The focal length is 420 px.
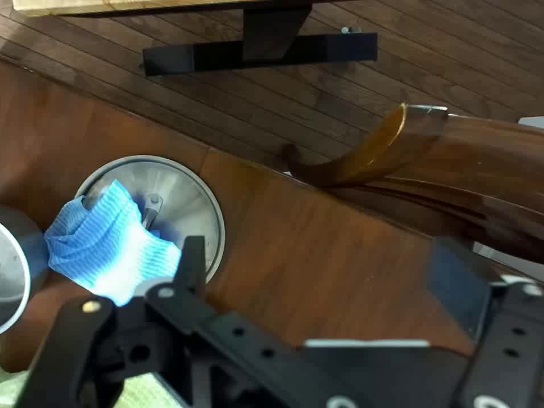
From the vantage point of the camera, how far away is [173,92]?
4.764ft

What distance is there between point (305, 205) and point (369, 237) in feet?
0.297

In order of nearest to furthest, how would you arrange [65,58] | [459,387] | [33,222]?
[459,387] → [33,222] → [65,58]

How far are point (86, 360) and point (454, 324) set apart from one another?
0.560 m

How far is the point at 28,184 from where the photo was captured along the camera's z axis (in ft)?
1.637

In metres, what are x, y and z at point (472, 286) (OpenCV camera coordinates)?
(0.063, 0.026, 0.136)

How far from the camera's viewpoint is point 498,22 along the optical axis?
1501 millimetres

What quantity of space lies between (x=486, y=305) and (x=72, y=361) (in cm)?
11.6

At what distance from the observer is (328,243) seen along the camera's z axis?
532mm

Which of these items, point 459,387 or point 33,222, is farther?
point 33,222

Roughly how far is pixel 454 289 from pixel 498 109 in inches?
63.87

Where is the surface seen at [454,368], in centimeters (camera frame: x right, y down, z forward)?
(3.9, 3.6, 9.3)

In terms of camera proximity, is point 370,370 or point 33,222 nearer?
point 370,370

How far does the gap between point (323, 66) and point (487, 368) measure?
149.8 cm

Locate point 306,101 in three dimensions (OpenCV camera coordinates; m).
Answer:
(0.119, -0.367, 1.498)

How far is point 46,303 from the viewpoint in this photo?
0.522 meters

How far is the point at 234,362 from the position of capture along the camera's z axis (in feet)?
0.272

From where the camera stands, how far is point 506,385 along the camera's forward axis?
3.07 inches

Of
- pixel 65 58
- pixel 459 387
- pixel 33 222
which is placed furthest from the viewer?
pixel 65 58

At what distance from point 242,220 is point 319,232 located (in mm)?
98

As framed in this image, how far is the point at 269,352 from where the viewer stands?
0.087 m

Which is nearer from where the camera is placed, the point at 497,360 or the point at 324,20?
the point at 497,360

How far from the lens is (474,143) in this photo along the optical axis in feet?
1.549
